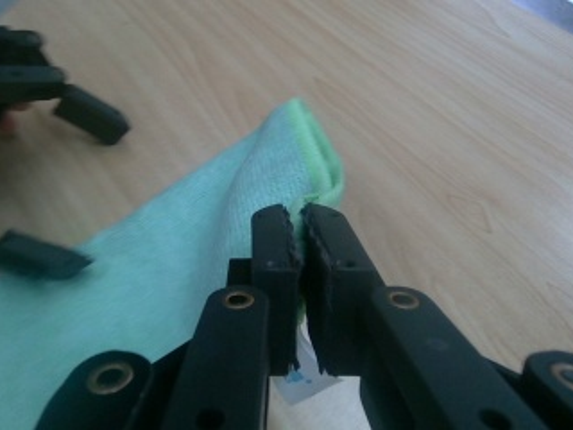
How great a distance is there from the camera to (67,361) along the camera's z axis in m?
0.175

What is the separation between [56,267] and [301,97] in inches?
7.46

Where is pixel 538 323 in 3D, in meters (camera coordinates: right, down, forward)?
(0.127, 0.055, 0.205)

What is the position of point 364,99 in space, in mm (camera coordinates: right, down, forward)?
(55, -82, 281)

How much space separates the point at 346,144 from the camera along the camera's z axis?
0.846 ft

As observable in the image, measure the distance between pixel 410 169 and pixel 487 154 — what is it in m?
0.055

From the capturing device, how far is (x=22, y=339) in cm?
17.8

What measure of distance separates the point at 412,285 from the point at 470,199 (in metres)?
0.072

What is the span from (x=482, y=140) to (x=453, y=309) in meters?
0.125

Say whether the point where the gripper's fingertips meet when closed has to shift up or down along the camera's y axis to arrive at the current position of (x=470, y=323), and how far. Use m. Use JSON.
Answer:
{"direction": "down", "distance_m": 0.048}

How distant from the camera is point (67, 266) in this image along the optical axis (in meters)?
0.182

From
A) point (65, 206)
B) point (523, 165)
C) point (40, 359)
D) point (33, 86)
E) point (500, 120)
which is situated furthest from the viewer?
point (500, 120)

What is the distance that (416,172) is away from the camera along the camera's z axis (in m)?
0.250

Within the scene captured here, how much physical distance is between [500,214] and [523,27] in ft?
0.669

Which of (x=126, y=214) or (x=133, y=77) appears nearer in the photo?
(x=126, y=214)

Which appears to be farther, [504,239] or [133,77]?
[133,77]

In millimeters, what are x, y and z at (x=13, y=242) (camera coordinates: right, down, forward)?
(-128, 13, 173)

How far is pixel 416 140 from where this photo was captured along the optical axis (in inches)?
10.41

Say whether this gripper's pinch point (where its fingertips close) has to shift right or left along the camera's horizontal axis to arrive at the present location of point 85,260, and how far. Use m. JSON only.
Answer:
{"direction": "left", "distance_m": 0.103}

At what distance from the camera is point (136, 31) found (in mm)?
304

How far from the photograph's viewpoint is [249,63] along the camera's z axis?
292mm

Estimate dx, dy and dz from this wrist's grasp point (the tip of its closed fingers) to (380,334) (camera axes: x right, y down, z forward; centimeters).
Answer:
(1.4, 1.3, -4.7)

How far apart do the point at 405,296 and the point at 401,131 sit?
0.215 metres

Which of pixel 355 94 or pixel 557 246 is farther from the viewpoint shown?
pixel 355 94

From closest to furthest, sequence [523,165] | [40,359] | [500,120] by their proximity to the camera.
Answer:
[40,359], [523,165], [500,120]

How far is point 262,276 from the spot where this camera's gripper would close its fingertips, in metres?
0.039

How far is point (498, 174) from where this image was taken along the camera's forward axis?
254 millimetres
